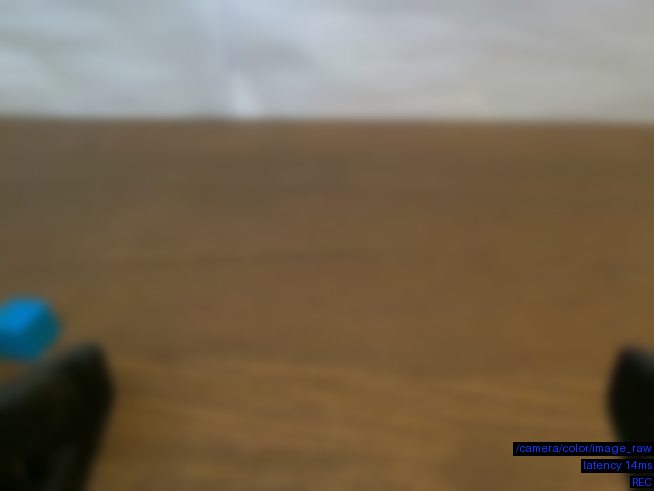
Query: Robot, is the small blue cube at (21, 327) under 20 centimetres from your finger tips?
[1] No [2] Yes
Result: [1] No
